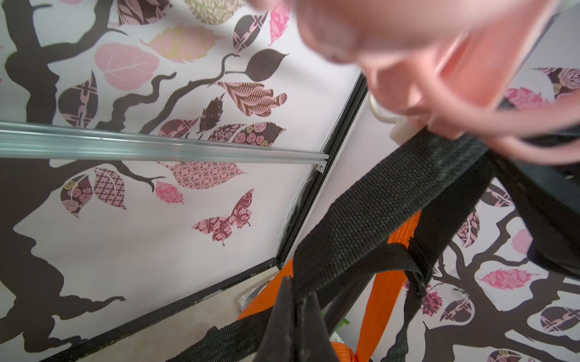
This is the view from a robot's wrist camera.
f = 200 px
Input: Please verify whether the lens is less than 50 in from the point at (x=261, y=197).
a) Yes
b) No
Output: a) Yes
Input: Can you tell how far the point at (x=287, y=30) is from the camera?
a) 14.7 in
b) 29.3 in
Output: a) 14.7 in
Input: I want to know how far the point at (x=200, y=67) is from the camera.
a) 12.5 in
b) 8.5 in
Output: a) 12.5 in
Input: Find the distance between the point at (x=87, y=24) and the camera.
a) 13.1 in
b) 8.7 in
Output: b) 8.7 in
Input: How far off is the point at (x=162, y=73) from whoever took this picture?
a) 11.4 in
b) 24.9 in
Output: a) 11.4 in
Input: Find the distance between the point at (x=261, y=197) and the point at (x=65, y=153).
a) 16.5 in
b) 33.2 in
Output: a) 16.5 in
